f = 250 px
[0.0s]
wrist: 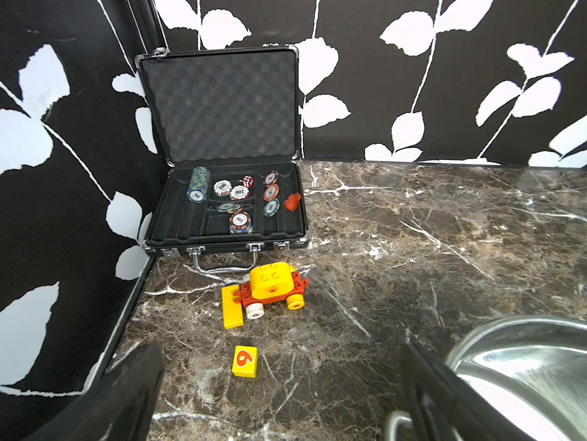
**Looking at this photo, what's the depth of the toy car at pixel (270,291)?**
359 mm.

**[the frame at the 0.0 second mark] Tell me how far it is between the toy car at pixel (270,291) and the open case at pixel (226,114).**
347 mm.

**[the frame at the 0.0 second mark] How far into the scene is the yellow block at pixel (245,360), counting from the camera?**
322 mm.

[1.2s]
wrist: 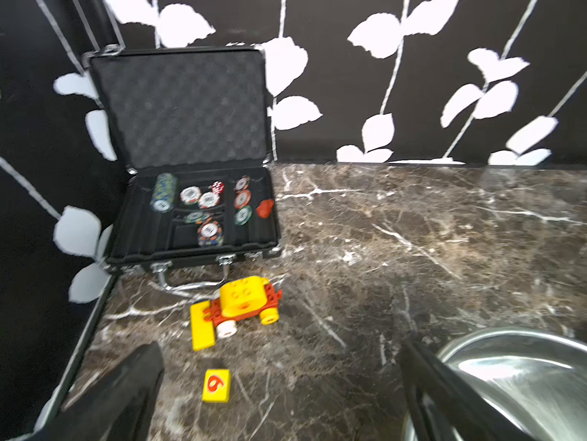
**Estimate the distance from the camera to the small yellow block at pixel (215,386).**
300 mm.

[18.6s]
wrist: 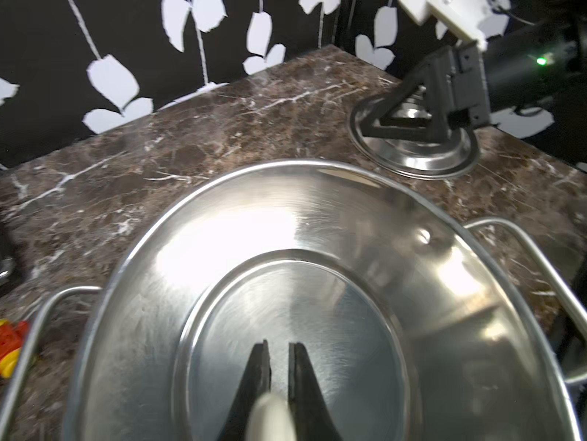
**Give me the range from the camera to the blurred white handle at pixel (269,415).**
63 mm.

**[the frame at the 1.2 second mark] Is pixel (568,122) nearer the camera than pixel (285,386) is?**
No.

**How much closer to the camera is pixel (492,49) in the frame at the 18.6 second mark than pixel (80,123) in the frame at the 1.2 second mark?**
161 mm.

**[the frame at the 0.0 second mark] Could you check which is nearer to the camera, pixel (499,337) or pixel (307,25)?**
Pixel (499,337).

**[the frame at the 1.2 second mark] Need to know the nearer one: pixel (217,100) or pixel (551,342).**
Pixel (551,342).

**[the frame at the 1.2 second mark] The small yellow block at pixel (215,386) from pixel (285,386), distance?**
91 mm.

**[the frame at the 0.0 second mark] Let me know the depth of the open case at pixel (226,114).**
498 mm.

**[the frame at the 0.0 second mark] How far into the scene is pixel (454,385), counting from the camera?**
77 mm.

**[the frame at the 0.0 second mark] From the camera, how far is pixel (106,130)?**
369 mm.

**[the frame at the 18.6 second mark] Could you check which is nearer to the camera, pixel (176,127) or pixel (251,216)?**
Pixel (251,216).

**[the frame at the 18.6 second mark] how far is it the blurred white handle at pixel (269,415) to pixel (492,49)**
290 mm.

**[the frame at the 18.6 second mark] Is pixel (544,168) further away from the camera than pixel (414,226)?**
Yes.

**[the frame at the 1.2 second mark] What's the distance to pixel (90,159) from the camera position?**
396 mm.

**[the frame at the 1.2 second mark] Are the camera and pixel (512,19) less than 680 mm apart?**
Yes.

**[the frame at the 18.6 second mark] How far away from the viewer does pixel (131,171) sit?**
421 mm.

